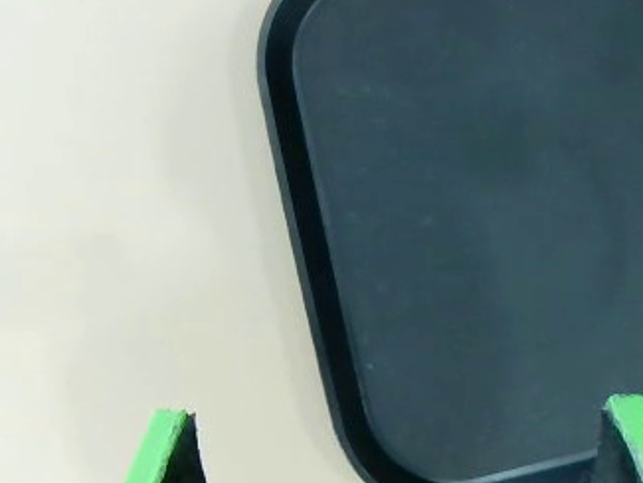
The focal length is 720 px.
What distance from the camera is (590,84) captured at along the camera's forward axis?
301mm

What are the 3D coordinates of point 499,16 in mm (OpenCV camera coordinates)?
(79, -102, 307)

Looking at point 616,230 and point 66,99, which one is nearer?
point 616,230

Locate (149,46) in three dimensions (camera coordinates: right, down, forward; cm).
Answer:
(-8.4, -9.3, 33.0)

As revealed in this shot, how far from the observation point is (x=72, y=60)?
0.34m

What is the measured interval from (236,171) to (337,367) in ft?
0.32

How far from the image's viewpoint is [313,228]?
31.0cm

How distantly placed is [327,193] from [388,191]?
0.03m

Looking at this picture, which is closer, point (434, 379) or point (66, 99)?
point (434, 379)

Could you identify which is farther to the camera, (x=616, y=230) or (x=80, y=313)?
(x=80, y=313)

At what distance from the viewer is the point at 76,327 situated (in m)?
0.33

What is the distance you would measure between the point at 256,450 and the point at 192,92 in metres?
0.17

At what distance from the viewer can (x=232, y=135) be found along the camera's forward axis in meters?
0.32

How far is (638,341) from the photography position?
0.30 meters

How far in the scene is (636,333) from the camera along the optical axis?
296 mm

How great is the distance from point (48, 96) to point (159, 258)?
101 mm

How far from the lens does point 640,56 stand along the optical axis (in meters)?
0.30

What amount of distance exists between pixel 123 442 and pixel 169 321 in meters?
0.06

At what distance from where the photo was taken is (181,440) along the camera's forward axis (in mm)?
127

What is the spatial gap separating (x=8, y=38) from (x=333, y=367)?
234 millimetres

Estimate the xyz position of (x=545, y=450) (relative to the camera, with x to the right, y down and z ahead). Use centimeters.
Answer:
(9.8, 9.4, 30.0)
